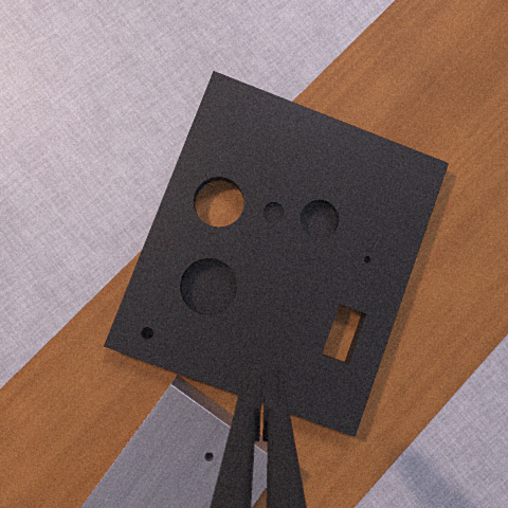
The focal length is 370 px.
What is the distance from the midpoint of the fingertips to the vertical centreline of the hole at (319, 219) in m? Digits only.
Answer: 0.10
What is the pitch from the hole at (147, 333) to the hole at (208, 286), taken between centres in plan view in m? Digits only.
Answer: 0.05
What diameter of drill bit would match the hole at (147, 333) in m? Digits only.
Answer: 0.01
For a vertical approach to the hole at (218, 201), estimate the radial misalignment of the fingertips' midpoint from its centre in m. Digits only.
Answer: 0.10
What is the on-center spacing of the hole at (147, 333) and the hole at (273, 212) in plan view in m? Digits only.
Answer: 0.12
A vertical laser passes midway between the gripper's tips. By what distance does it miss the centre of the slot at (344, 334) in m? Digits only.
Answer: 0.06
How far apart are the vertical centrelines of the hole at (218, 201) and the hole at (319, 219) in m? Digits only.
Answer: 0.07
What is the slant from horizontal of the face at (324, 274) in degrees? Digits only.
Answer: 0
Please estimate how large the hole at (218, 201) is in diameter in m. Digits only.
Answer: 0.04
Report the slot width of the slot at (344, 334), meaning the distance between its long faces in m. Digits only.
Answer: 0.02
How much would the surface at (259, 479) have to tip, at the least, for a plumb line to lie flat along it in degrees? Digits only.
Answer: 90
